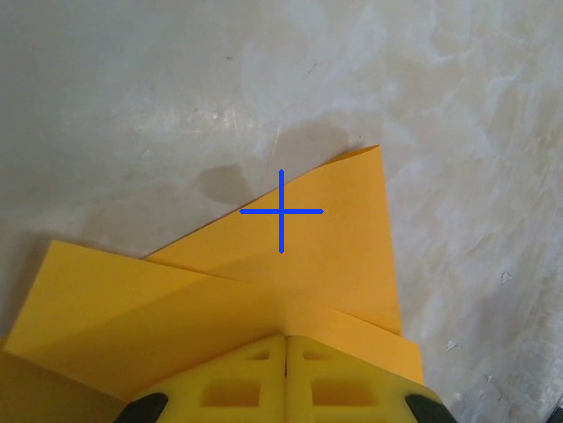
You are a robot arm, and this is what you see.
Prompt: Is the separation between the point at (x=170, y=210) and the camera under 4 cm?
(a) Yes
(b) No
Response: (b) No

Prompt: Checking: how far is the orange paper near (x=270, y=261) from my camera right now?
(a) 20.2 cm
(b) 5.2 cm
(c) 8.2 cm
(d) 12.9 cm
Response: (c) 8.2 cm

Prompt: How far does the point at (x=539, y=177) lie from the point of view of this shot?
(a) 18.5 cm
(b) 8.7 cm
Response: (a) 18.5 cm

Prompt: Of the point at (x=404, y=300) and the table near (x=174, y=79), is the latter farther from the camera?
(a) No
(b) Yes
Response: (a) No

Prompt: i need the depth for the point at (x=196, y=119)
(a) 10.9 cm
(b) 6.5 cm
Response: (b) 6.5 cm

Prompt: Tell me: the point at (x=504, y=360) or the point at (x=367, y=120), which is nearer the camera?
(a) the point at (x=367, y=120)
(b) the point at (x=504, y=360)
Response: (a) the point at (x=367, y=120)

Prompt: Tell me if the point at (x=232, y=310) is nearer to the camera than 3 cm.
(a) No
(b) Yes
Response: (a) No

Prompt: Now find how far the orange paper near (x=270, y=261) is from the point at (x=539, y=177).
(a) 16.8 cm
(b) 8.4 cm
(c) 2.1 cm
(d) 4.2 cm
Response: (a) 16.8 cm

